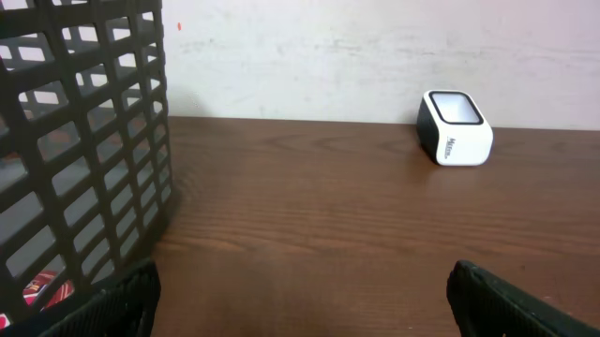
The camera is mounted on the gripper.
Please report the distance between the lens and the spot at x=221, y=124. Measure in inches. Around 22.9 inches
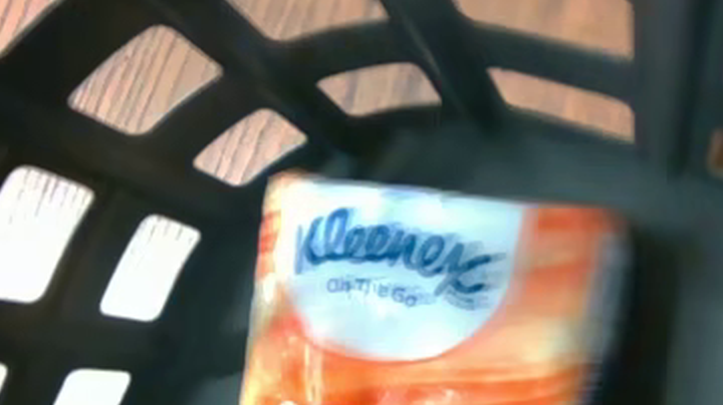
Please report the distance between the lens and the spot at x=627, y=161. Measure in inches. Around 4.2 inches
